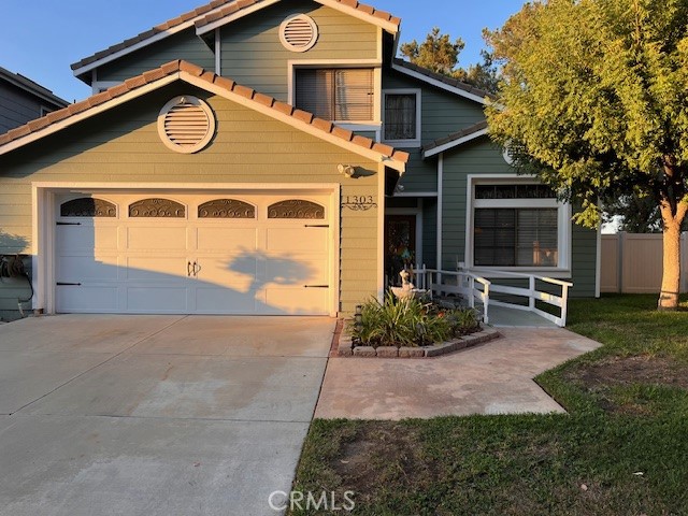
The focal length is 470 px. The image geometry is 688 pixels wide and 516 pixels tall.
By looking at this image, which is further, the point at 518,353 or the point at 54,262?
the point at 54,262

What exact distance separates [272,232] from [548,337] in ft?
16.3

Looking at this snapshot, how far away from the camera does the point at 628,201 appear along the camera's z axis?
77.1 ft

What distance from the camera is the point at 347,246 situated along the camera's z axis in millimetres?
8062

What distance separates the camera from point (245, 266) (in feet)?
28.0

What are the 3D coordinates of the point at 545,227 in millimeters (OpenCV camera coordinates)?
(4900, -745, 11336)

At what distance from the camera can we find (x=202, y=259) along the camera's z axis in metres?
8.51

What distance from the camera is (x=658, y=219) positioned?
24500 mm

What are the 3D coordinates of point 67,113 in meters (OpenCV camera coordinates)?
(-4.53, -2.37, 7.64)

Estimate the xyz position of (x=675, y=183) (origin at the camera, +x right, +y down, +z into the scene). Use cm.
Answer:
(646, -146, 909)

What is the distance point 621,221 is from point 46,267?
106ft

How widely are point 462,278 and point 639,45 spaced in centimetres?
521

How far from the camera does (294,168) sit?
805cm

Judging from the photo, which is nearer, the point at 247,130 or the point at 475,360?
the point at 475,360

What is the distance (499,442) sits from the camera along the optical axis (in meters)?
3.49

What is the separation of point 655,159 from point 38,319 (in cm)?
1097

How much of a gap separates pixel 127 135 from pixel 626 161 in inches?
342

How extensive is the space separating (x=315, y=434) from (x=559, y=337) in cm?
504

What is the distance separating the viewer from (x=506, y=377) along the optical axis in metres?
5.14

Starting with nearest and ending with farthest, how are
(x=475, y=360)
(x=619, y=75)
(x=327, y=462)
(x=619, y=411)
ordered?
(x=327, y=462), (x=619, y=411), (x=475, y=360), (x=619, y=75)

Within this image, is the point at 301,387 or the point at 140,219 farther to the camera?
the point at 140,219

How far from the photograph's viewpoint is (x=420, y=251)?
1227cm

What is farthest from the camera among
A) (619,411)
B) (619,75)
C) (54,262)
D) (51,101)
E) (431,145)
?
(51,101)
